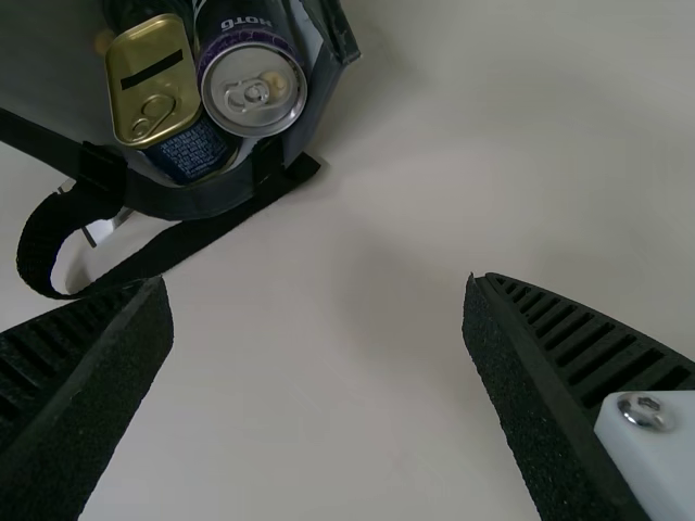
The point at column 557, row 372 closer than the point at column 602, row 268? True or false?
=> true
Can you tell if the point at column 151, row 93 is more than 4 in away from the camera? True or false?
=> true
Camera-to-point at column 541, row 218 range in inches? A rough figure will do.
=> 8 in
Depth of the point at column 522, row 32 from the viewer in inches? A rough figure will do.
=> 10 in
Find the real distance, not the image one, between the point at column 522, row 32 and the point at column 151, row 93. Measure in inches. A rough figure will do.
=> 9 in
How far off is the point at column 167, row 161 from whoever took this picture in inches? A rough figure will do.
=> 10 in
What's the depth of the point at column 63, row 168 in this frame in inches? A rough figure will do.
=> 9 in
